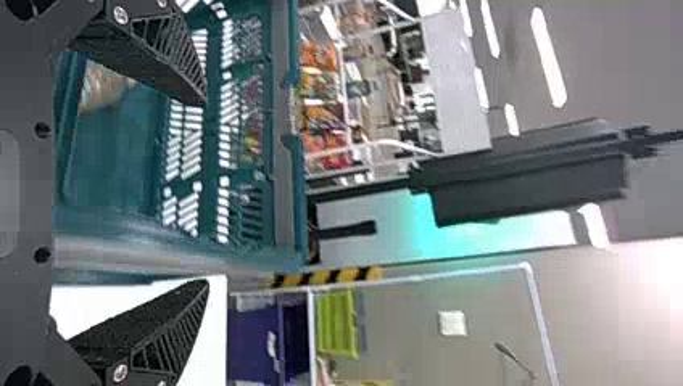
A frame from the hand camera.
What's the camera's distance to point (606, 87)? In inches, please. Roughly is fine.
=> approx. 119 in
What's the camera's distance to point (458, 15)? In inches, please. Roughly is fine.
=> approx. 63 in
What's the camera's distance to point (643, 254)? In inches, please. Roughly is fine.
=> approx. 69 in
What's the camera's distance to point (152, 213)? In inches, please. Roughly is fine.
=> approx. 20 in
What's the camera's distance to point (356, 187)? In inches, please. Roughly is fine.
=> approx. 58 in
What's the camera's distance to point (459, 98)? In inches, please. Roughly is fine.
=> approx. 60 in
